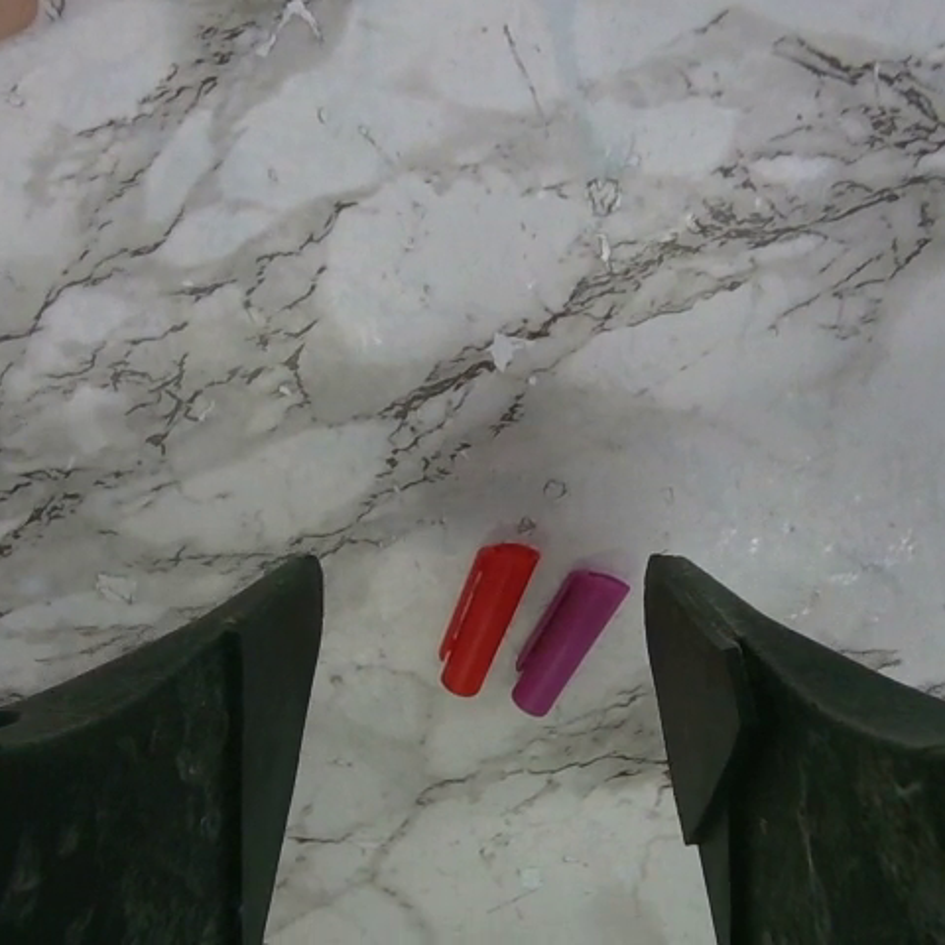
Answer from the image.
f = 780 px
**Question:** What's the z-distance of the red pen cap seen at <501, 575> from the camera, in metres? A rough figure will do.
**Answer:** about 0.19 metres

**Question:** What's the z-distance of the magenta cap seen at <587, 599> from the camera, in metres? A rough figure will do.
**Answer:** about 0.19 metres

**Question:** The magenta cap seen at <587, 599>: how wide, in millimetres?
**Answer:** about 14 millimetres

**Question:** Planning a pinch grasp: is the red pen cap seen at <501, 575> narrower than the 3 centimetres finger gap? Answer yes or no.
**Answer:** yes

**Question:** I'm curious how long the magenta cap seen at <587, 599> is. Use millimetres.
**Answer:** about 42 millimetres

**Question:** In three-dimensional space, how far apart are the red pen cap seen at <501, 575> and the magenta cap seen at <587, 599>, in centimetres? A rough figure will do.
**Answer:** about 2 centimetres

